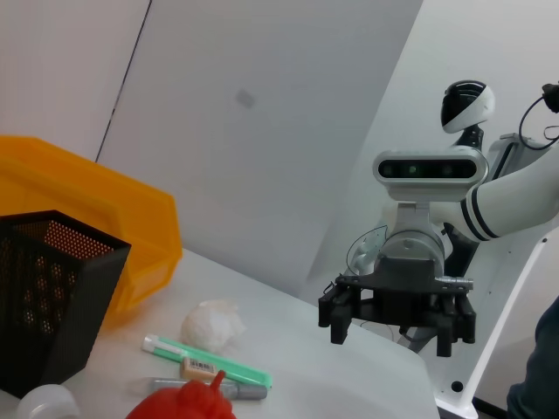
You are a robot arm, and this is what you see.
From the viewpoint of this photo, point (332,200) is 0.859 meters away.
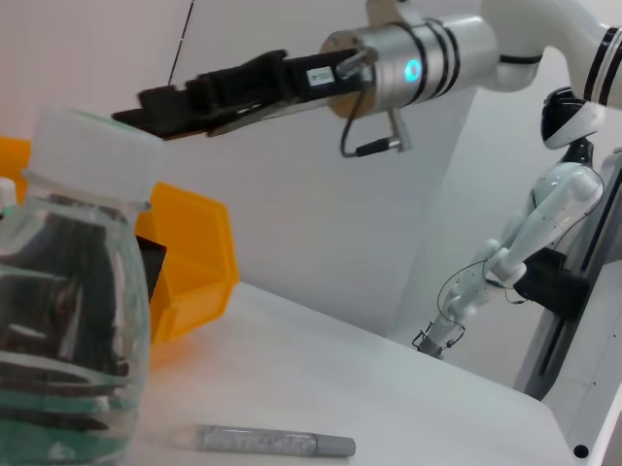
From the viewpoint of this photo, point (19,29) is 0.531 meters away.
